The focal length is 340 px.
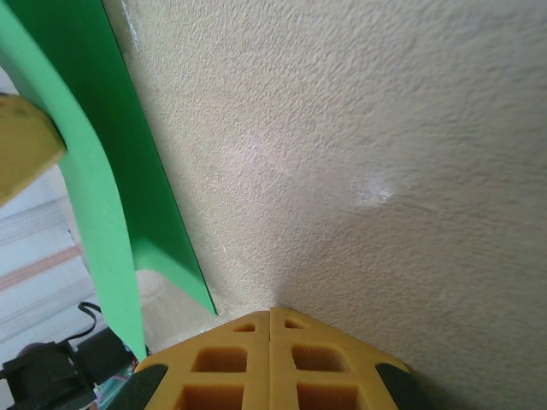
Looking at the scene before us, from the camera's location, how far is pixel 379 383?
57mm

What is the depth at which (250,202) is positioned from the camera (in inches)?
3.18

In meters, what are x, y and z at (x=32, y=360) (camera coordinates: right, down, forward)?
(-0.290, 0.192, 0.405)

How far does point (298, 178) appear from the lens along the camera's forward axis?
0.064 metres

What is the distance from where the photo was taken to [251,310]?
0.109m

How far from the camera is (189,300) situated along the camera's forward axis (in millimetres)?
166

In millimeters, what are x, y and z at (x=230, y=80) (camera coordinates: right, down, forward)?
(-8, -24, 67)

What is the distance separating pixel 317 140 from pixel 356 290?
1.17 inches

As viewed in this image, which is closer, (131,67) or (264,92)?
(264,92)

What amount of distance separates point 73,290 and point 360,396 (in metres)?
0.824

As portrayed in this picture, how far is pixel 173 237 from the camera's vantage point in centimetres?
13.3

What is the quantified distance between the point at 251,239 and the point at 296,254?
0.017 metres

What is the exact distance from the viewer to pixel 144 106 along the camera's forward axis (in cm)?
10.5

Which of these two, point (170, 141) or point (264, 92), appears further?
point (170, 141)

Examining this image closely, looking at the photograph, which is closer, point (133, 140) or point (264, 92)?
point (264, 92)

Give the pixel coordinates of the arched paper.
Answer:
[103, 196]

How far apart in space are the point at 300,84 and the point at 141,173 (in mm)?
85

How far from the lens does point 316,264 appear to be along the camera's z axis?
7.1cm
